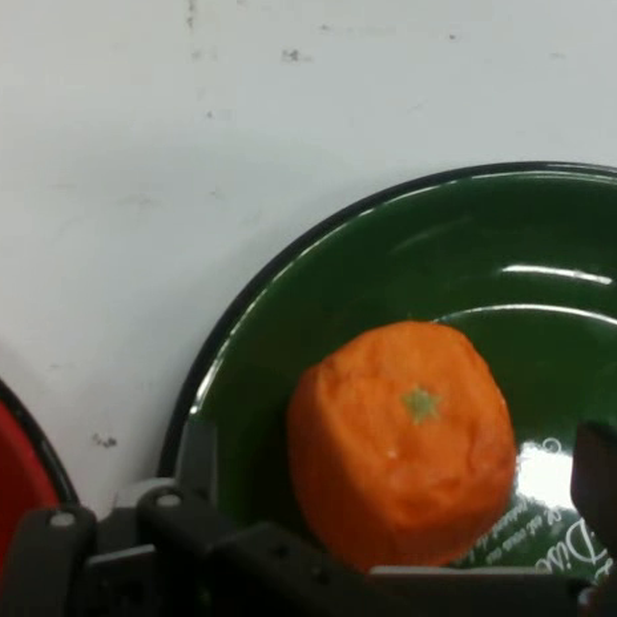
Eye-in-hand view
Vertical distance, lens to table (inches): 9.3
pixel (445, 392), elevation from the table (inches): 2.0
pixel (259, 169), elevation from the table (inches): 0.0
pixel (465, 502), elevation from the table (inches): 1.8
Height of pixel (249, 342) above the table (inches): 1.1
